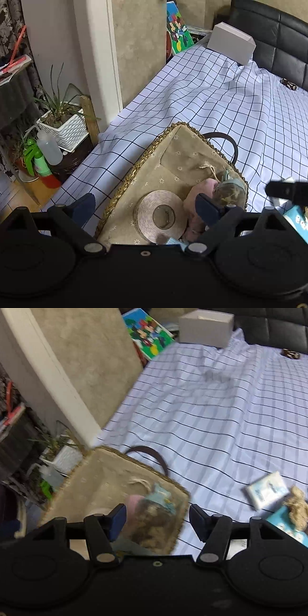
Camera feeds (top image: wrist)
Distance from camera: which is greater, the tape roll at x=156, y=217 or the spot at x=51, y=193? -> The spot at x=51, y=193
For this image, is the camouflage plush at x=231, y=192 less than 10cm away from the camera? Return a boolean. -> False
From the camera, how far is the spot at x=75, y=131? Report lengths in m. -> 0.530m
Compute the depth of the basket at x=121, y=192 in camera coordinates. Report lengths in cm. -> 18.2cm
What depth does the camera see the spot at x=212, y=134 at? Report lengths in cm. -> 27.4cm
